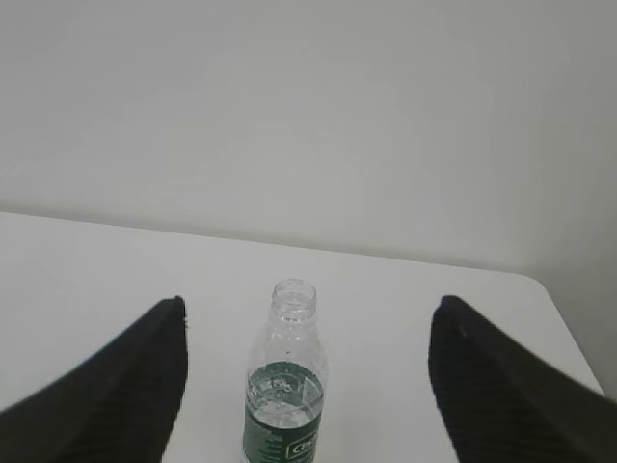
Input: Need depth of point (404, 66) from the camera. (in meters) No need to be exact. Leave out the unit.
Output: 0.54
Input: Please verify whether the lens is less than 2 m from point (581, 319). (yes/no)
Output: Yes.
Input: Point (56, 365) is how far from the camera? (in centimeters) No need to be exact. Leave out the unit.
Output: 45
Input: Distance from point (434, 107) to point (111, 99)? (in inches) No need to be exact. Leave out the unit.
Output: 15
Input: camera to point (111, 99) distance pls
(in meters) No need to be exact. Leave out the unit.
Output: 0.58
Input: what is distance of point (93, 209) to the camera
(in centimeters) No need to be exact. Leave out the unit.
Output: 67
